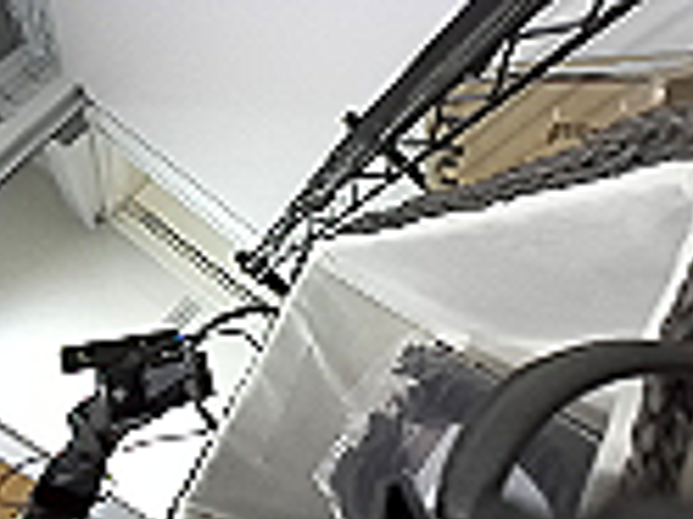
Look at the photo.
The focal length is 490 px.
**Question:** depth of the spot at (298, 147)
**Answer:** ~1.10 meters

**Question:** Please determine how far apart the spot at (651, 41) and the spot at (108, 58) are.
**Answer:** ~1.22 meters

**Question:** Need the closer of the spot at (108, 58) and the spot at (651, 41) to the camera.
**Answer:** the spot at (651, 41)

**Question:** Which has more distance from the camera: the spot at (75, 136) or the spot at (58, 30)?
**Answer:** the spot at (75, 136)

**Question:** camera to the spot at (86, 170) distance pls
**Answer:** ~2.00 meters

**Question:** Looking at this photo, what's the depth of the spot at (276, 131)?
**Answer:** ~1.09 meters

